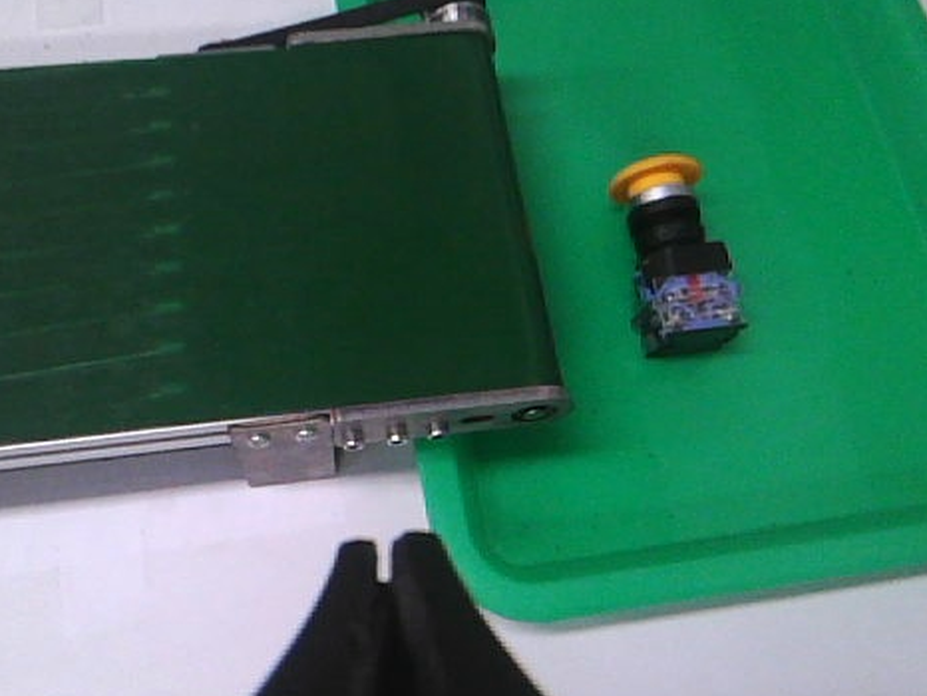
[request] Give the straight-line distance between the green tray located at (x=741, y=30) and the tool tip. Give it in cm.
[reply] About 43.6 cm.
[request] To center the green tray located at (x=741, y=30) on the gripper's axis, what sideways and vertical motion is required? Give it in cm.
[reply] Right 16.4 cm and up 4.7 cm.
